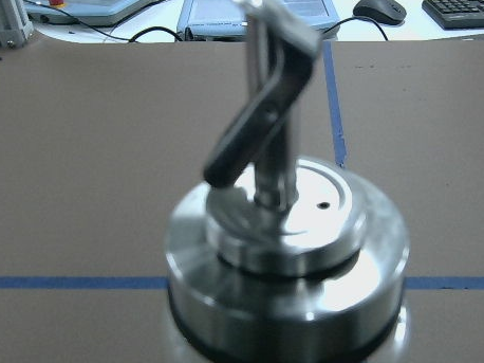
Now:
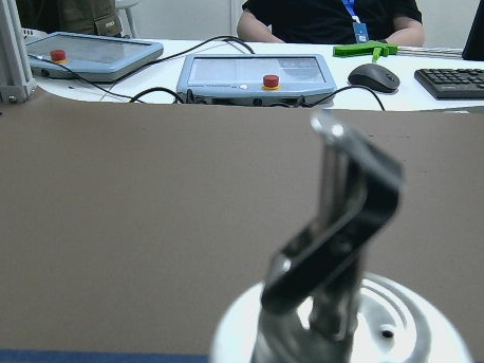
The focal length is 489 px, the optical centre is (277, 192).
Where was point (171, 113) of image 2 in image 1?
[170, 52]
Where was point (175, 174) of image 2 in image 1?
[174, 111]
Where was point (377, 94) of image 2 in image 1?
[382, 26]
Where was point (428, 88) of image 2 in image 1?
[436, 18]
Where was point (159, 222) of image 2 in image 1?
[158, 158]
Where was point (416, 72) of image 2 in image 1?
[424, 2]
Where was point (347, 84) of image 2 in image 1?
[350, 16]
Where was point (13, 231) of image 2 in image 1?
[18, 170]
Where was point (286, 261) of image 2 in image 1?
moved
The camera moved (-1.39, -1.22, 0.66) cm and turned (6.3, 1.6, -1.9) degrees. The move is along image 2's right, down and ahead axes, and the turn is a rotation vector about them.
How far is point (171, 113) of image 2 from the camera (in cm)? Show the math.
Same point in image 1: (170, 52)
Lens distortion: small
Without the rotation = (170, 52) rotated by (-6.3, -1.6, 1.9) degrees = (162, 104)
Shift in x = 162 − 171 = -9 px, too small to triangulate
Depth ≈ 60.3 cm
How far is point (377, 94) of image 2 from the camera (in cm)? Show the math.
Same point in image 1: (382, 26)
Lens distortion: small
Without the rotation = (382, 26) rotated by (-6.3, -1.6, 1.9) degrees = (369, 88)
Shift in x = 369 − 377 = -8 px, too small to triangulate
Depth ≈ 97.4 cm
